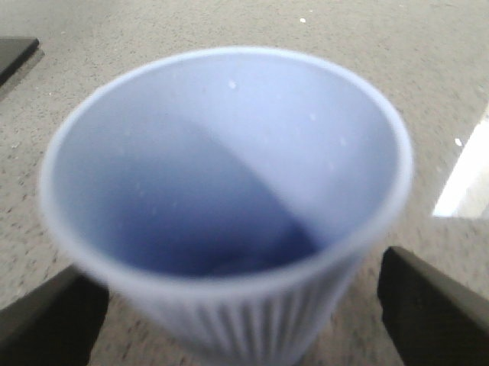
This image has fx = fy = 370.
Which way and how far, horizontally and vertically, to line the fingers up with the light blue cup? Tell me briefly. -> About 9 millimetres left and 17 millimetres up.
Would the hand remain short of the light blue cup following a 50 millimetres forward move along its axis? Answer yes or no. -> No.
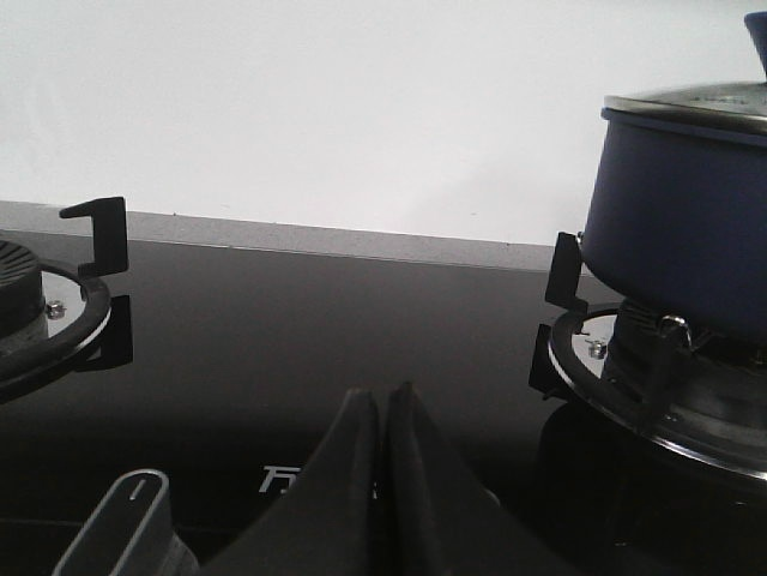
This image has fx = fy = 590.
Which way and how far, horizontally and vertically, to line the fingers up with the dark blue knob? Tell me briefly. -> About 178 millimetres right and 82 millimetres up.
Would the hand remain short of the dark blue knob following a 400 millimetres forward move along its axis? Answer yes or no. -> No.
